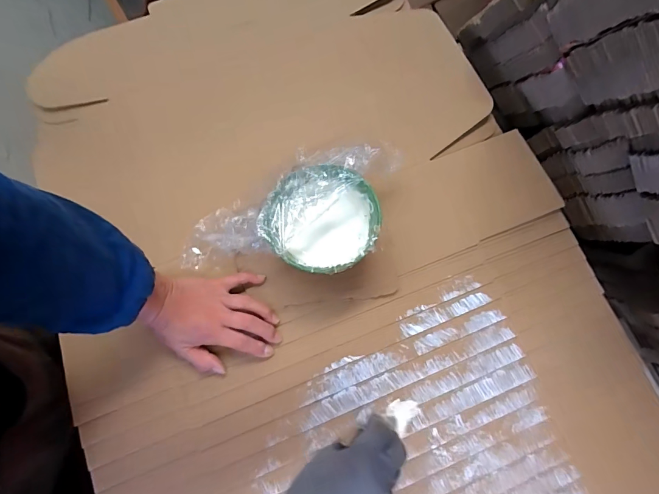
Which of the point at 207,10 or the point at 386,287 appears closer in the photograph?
the point at 386,287

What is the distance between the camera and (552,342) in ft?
1.59

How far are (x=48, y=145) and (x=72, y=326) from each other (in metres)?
0.41

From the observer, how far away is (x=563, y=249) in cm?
51.4

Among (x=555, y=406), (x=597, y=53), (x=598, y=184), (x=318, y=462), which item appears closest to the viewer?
(x=318, y=462)

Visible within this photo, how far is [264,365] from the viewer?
1.537 ft

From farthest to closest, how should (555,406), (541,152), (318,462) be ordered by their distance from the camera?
(541,152), (555,406), (318,462)

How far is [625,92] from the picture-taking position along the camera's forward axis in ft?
1.40

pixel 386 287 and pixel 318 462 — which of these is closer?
pixel 318 462

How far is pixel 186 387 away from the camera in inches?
18.24

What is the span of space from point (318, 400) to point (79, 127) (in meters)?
0.57

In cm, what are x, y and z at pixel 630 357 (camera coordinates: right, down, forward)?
(38.9, 14.3, 49.3)

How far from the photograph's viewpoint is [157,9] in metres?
0.62

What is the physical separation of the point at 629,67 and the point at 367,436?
466mm

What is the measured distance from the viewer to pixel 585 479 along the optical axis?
462mm

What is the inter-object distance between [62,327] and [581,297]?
608mm

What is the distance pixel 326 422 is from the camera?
0.46 meters

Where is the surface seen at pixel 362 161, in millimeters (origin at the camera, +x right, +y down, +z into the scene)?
(38, -101, 445)

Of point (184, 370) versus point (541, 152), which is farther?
point (541, 152)

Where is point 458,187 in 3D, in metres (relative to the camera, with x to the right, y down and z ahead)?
(0.180, -0.083, 0.529)

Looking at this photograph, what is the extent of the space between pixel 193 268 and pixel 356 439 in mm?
286

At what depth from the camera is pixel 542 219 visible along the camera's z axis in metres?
0.52

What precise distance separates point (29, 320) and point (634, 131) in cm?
64.6
